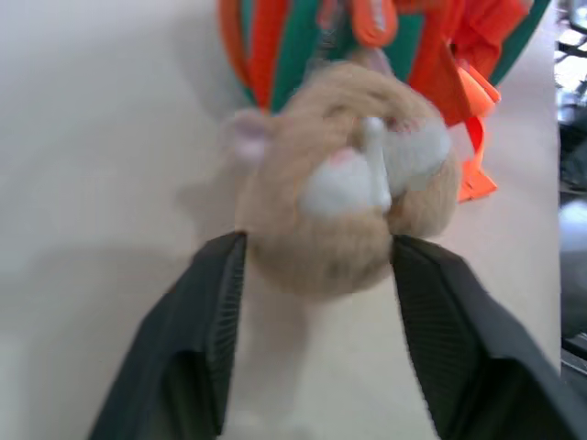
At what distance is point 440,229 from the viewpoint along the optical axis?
111mm

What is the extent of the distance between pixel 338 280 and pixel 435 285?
3.1 centimetres

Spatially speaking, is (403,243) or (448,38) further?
(448,38)

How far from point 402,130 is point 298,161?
0.031 meters

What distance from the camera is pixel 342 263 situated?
9.7cm

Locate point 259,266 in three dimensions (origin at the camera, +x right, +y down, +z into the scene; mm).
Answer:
(-11, 14, 110)

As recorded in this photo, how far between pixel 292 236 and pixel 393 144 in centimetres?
3.8

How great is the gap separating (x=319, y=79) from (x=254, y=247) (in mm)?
54

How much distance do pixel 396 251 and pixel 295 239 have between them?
29mm

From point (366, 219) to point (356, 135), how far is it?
24 mm

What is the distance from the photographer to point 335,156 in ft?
0.317

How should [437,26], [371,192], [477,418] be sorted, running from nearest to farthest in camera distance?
[477,418] < [371,192] < [437,26]

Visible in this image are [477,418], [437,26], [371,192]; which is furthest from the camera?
[437,26]

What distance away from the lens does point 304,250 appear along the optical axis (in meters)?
0.096

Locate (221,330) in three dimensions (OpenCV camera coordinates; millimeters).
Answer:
(-13, 20, 66)

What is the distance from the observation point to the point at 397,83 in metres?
0.110

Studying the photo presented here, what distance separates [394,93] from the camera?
0.345ft

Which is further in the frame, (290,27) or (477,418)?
(290,27)

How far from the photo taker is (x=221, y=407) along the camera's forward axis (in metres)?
0.070

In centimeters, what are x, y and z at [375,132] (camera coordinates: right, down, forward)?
(2.2, -2.4, 9.9)

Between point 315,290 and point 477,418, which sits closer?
point 477,418

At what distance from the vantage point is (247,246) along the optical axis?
0.107m

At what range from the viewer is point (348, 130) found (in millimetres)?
100
